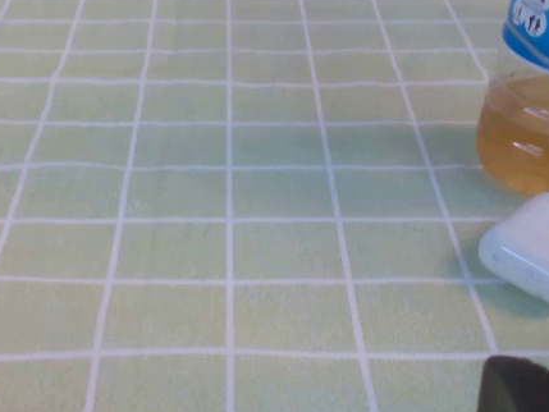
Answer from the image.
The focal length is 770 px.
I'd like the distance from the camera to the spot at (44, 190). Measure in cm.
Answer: 34.4 centimetres
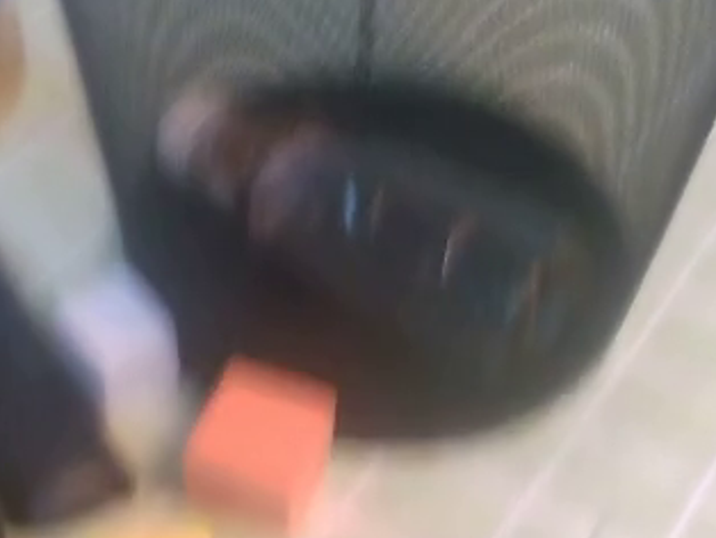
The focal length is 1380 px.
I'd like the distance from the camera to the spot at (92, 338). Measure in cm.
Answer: 45.2 centimetres
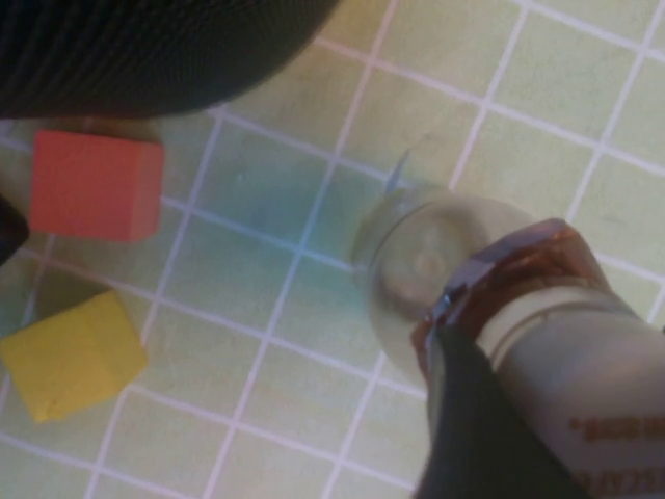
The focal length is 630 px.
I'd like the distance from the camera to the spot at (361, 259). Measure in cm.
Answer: 24.8 centimetres
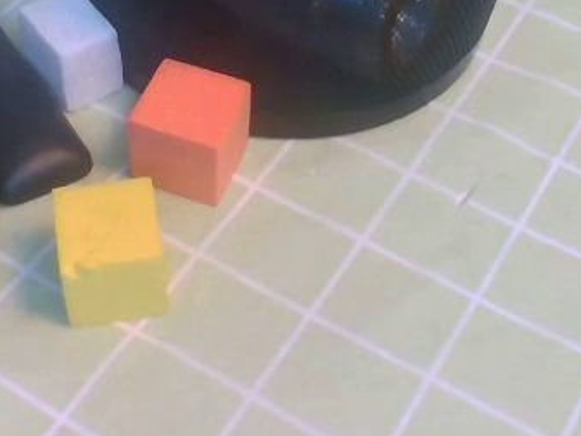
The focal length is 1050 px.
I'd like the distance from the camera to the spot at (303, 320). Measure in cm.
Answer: 38.1 centimetres
